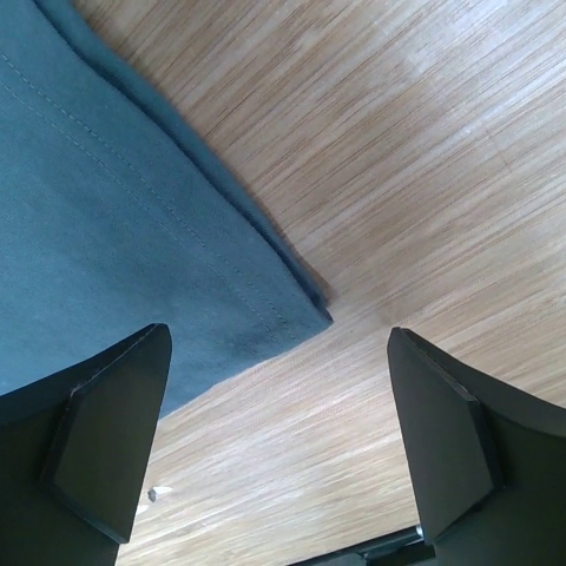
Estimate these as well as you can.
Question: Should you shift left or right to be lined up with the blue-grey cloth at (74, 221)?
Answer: left

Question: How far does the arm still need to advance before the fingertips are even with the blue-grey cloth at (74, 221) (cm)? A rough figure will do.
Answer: 2 centimetres

